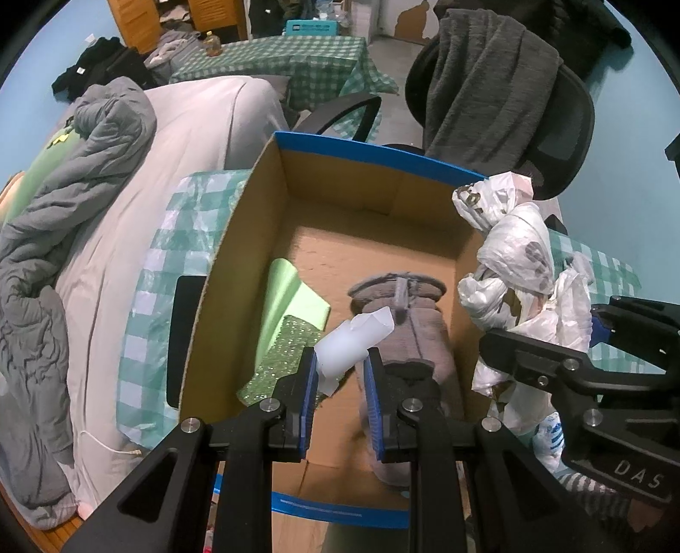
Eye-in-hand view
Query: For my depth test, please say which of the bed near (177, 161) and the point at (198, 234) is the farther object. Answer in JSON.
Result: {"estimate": "bed near (177, 161)"}
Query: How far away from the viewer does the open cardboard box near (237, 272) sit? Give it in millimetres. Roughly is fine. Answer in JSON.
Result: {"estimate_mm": 219}
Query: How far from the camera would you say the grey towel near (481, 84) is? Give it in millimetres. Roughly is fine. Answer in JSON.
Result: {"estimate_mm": 402}
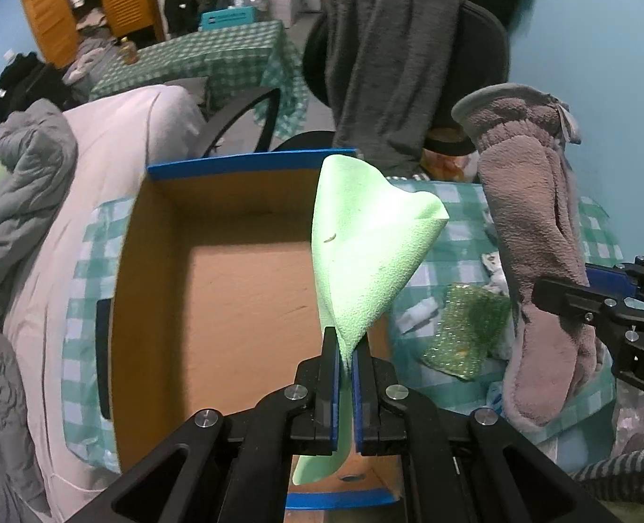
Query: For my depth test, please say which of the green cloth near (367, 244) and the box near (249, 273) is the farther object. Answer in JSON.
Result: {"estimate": "box"}
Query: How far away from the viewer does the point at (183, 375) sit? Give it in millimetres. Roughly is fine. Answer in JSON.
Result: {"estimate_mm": 288}
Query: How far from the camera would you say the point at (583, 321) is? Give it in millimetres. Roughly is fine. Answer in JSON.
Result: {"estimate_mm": 95}
